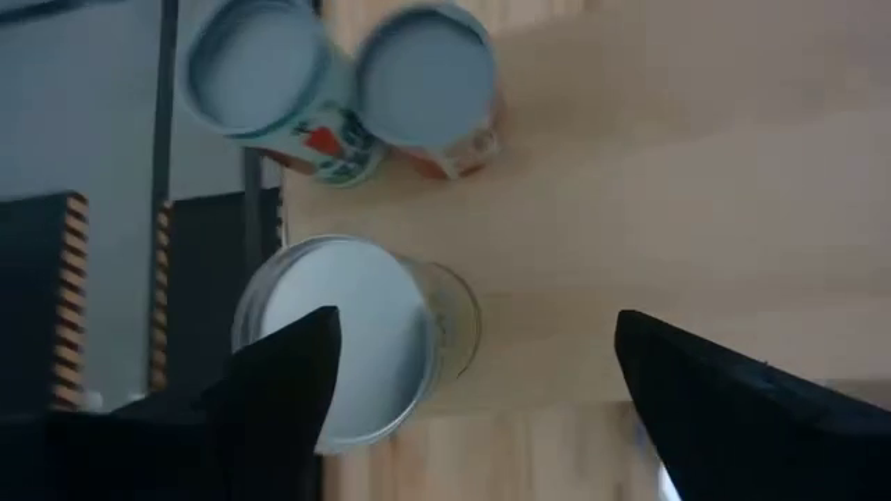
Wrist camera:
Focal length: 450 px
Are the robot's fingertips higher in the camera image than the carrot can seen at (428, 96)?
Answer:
no
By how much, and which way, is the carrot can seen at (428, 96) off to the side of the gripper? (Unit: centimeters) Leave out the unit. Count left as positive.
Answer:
1.9
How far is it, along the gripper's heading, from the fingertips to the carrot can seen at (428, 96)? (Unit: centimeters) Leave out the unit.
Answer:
11.0
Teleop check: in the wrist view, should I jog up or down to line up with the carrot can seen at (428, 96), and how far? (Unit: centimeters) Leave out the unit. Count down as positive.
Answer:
-5.3
